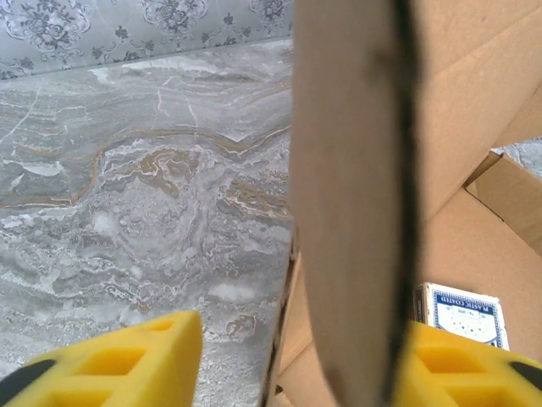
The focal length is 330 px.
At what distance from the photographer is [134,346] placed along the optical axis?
2.78 inches

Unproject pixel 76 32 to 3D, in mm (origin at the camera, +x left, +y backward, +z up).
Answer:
(186, -308, 160)

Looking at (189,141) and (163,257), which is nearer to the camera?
(163,257)

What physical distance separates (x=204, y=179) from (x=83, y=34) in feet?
0.611

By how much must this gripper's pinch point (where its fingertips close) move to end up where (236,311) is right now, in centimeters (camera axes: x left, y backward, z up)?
(2.9, -14.8, -4.3)

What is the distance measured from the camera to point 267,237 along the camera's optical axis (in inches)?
10.76

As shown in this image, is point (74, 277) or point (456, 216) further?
point (456, 216)

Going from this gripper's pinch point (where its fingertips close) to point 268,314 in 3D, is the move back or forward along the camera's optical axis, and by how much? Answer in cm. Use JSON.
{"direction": "forward", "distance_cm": 15.2}

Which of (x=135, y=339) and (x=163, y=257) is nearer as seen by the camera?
(x=135, y=339)

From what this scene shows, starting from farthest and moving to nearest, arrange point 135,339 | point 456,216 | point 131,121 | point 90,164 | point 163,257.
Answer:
point 456,216, point 131,121, point 90,164, point 163,257, point 135,339

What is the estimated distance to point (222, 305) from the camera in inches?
9.48

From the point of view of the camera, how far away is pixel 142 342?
0.234 ft

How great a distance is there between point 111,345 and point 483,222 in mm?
353

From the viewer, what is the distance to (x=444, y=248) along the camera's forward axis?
0.303 m

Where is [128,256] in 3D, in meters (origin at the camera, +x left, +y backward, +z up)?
(0.108, -0.244, -0.039)

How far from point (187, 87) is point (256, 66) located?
83 mm

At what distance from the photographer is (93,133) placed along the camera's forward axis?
28.7cm

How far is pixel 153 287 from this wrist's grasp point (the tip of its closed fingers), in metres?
0.171

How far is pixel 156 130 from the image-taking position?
30.2 centimetres

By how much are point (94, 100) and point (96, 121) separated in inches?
1.01

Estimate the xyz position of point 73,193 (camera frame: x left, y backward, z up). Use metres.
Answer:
(0.158, -0.258, 0.008)

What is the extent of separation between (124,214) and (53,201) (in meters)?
0.053

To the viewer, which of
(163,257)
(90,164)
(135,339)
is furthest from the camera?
(90,164)

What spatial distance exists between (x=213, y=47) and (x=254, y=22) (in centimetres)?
6.4

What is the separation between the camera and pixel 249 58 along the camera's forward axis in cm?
37.1

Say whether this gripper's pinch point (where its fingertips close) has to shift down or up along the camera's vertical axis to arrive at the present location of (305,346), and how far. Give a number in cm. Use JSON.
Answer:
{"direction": "down", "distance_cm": 6.5}

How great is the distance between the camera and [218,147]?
306mm
